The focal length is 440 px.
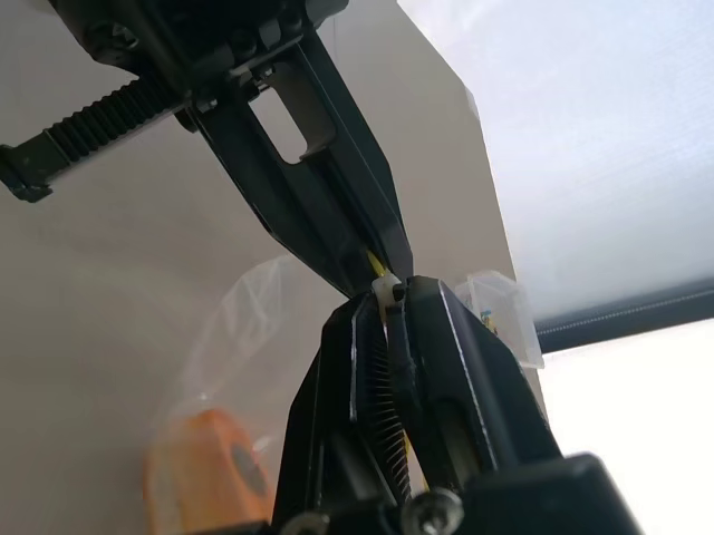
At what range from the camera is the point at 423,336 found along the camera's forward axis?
0.227 ft

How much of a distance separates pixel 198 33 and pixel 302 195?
43 mm

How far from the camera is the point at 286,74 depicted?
111mm

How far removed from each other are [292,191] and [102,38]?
0.175 ft

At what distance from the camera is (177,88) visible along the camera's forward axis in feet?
0.327

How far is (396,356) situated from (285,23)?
8.1 centimetres

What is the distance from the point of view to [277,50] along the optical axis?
0.103 m

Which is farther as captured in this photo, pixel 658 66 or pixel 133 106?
pixel 658 66

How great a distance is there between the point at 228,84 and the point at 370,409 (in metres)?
0.082

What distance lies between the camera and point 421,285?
84 mm

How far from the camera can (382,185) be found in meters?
0.117

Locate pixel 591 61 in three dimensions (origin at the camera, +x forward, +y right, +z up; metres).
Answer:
(0.805, 0.444, 0.383)

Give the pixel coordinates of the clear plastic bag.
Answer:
(240, 324)

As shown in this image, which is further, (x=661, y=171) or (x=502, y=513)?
(x=661, y=171)

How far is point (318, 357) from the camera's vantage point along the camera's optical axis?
0.079 metres

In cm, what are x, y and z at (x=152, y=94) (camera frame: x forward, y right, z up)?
(10.3, -4.7, 4.1)

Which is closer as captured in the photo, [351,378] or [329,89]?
[351,378]

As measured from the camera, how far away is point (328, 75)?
0.110 metres
